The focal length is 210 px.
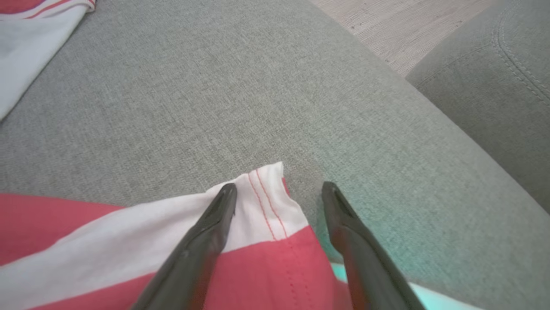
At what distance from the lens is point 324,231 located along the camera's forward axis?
3.92 inches

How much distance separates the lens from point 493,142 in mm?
226

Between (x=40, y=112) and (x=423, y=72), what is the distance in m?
0.398

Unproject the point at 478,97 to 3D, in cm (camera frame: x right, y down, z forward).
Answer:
(22.4, -8.2, 22.4)

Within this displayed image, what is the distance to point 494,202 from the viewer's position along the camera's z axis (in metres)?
0.116

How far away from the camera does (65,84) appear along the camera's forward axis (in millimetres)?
128

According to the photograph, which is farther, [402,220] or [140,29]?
[140,29]

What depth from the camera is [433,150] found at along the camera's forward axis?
4.95 inches

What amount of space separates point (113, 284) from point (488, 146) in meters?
0.347

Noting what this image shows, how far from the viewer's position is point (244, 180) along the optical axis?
4.10 inches

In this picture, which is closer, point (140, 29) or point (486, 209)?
point (486, 209)

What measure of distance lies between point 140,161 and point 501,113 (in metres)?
0.331

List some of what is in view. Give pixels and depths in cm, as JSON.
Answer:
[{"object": "shorts", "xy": [262, 203], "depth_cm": 9.8}]

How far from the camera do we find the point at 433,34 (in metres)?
0.655

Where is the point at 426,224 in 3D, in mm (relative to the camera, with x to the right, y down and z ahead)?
(75, 26, 104)

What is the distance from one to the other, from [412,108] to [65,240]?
202mm

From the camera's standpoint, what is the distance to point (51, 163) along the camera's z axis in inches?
4.28
